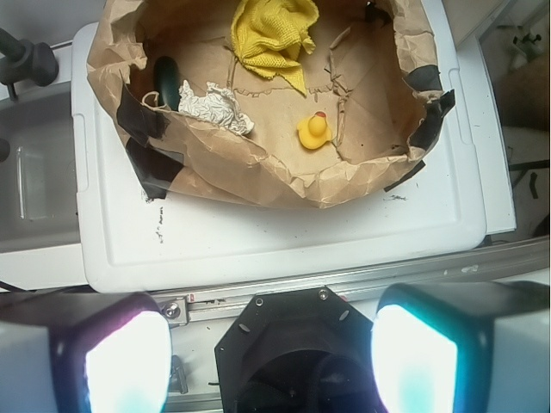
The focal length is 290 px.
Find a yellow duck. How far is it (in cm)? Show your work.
Position in the image: (314, 132)
Edge pixels: (308, 118), (321, 145)
Size in the image = sqrt((321 - 308)^2 + (145 - 118)^2) = 30 px
True size: about 2.9 cm
Depth = focal length * true size / size in the image = 290 * 2.9 / 30 = 28.0 cm
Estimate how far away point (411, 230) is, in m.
0.279
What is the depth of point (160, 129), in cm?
17.4
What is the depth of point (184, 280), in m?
0.284
